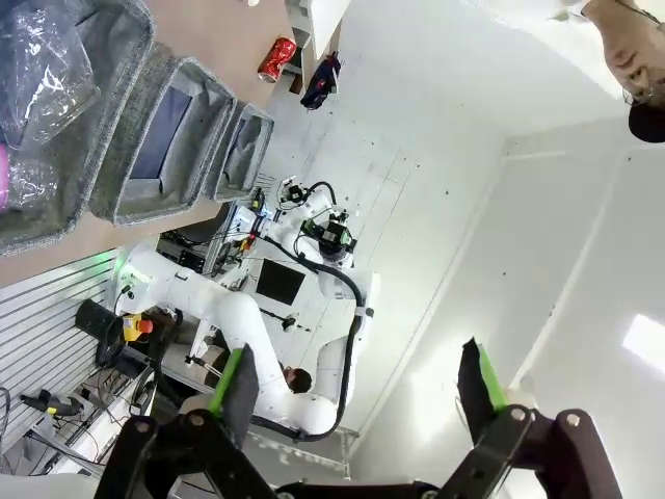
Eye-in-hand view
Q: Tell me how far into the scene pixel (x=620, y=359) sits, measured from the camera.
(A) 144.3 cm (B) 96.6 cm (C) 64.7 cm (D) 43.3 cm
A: (A)
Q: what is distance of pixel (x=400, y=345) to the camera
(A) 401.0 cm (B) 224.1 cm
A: (A)
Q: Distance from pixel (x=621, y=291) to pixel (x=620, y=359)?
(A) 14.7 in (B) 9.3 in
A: (A)
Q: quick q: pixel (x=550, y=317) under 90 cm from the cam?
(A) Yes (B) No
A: (B)
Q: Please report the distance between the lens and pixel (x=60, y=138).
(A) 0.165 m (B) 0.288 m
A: (B)
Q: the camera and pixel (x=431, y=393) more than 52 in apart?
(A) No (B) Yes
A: (B)
